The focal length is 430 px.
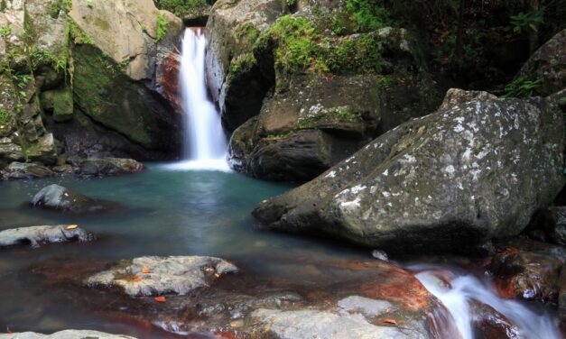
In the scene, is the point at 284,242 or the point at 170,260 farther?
the point at 284,242

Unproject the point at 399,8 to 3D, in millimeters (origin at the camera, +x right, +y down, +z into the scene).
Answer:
(2734, -3784, 10195)

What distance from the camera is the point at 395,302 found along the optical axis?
361 cm

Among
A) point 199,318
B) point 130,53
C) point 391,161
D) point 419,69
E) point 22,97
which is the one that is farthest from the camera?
point 130,53

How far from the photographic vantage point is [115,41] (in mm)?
13461

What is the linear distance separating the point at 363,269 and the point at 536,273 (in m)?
1.65

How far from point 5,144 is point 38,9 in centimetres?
435

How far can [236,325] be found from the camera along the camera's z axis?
3.29 m

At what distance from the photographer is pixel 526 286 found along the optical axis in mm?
4125

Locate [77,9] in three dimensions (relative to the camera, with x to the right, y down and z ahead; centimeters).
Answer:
(-620, -483, 1309)

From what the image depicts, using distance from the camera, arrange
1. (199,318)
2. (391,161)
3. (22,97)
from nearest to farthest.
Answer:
(199,318)
(391,161)
(22,97)

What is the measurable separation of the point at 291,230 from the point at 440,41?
7117mm

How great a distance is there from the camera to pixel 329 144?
8633 mm

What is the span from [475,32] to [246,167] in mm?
6108

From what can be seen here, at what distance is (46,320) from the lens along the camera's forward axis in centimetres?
338

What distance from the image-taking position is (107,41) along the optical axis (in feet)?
43.8

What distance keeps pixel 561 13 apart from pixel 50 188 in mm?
9973

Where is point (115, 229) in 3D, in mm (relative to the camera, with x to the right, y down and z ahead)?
(-2305, 828, 5992)

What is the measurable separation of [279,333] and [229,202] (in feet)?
16.1

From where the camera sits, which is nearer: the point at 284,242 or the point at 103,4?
the point at 284,242

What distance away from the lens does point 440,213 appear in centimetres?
467

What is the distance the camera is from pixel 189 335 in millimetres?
3213
